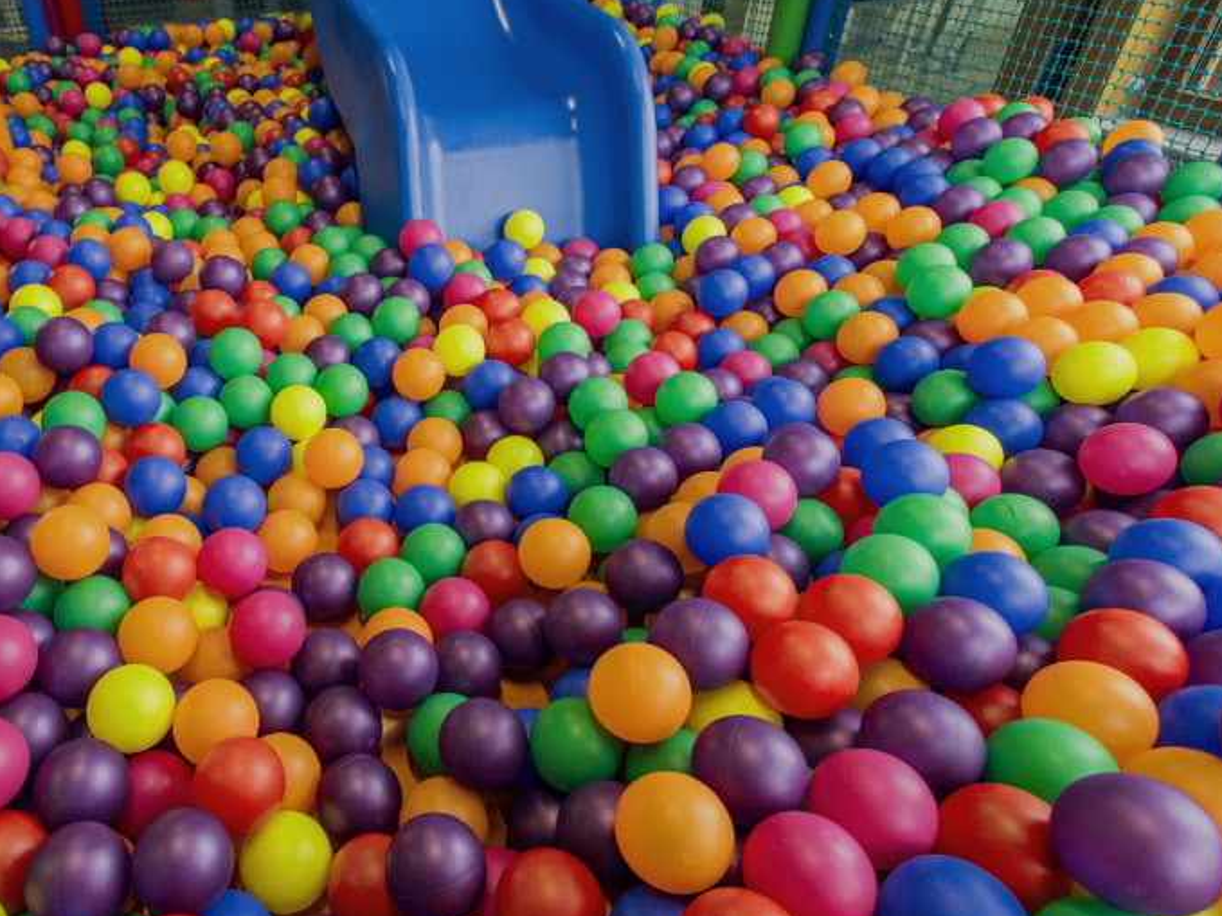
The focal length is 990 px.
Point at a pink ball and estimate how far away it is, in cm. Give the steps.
Pixel: (877, 803)
Opposite edges: (819, 763), (933, 844)
Size in pixels = √((933 − 819)² + (844 − 763)²) = 140 px
Actual size ≈ 6.5 cm
Distance = focal length × actual size ÷ size in pixels = 990 × 6.5 ÷ 140 = 46.0 cm
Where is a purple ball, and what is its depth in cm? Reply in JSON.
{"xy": [1140, 844], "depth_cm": 39.8}
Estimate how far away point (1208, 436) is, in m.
0.672
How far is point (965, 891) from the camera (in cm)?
41.9
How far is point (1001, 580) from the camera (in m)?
0.571
